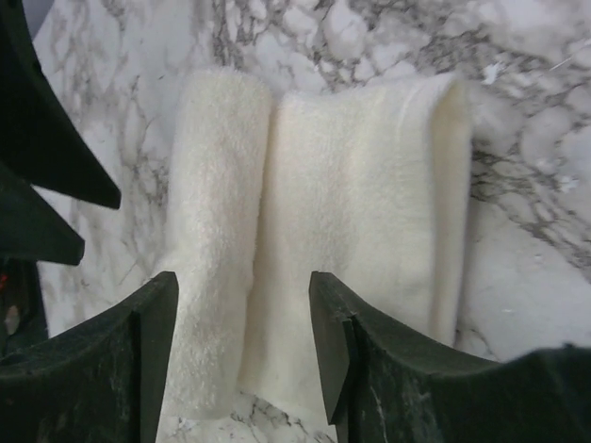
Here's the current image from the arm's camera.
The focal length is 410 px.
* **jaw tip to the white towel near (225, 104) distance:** 3.5 inches
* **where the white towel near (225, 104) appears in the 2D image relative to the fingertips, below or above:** above
